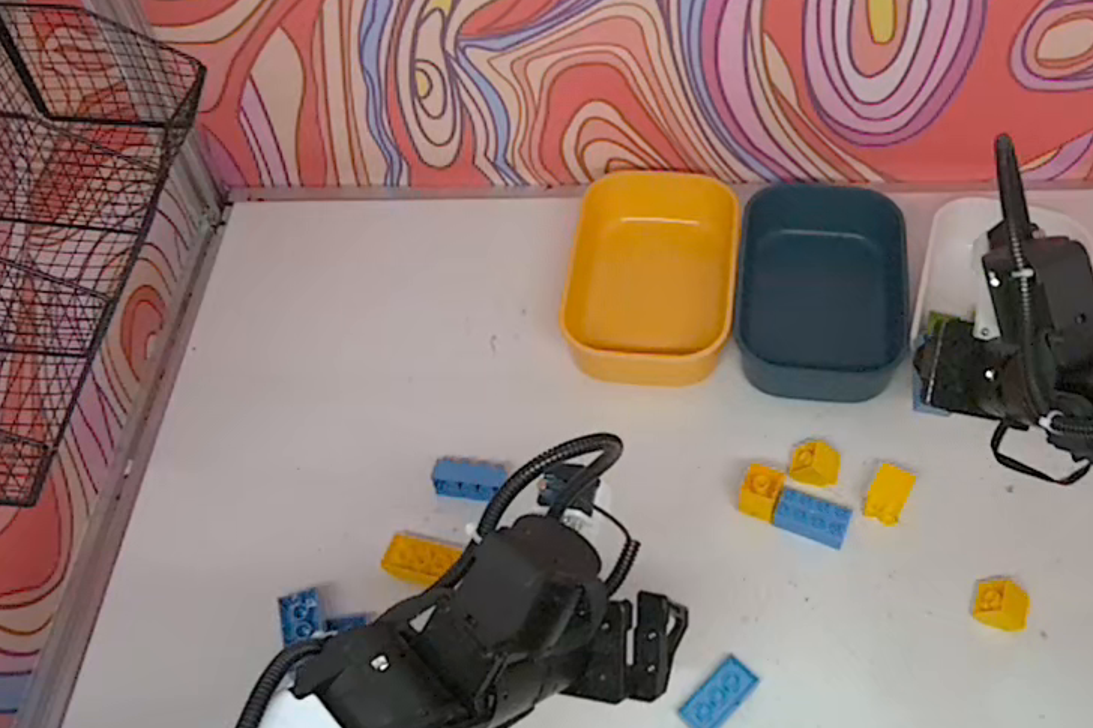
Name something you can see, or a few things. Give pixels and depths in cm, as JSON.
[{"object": "blue lego brick", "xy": [730, 686], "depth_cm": 87.8}, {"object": "yellow plastic bin", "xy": [653, 261], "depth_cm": 116.2}, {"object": "dark teal plastic bin", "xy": [825, 272], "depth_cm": 114.9}]
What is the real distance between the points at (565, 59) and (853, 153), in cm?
34.9
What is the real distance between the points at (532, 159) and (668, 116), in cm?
16.7
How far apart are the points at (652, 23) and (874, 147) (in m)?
0.299
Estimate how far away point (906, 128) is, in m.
1.238
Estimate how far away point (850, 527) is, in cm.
97.7
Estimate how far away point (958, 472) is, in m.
1.011
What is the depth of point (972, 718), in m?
0.865
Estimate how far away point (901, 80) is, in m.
1.192
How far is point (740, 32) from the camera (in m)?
1.146
